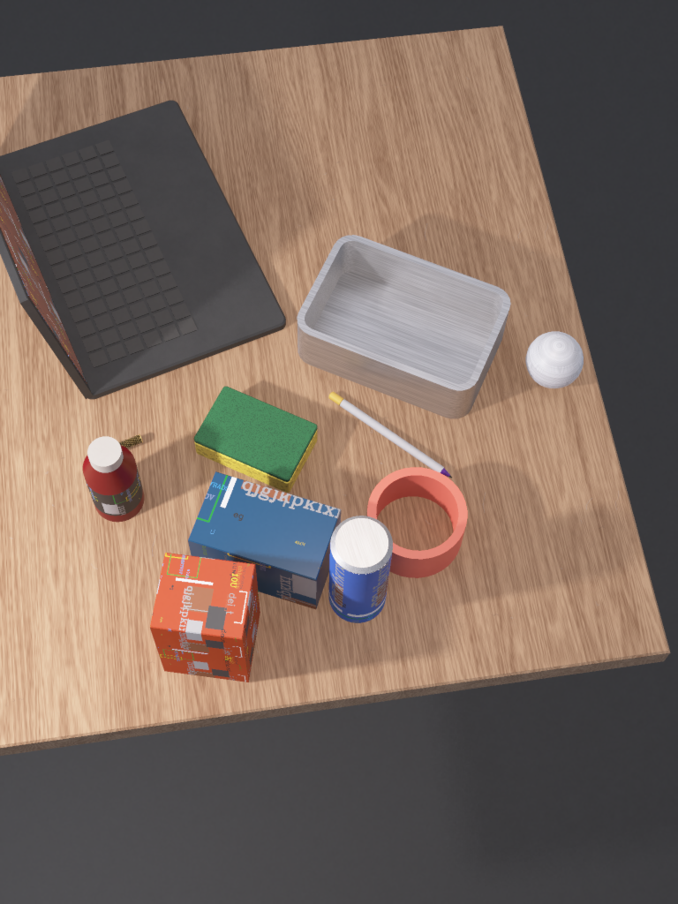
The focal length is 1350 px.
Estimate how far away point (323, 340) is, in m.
1.31
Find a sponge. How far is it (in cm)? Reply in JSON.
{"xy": [256, 439], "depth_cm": 129.7}
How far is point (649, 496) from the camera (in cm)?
229.1
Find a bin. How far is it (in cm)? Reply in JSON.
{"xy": [402, 326], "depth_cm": 138.9}
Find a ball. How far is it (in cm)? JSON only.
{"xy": [554, 359], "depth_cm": 131.7}
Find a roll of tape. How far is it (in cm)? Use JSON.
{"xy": [431, 491], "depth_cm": 128.9}
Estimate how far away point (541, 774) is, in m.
2.08
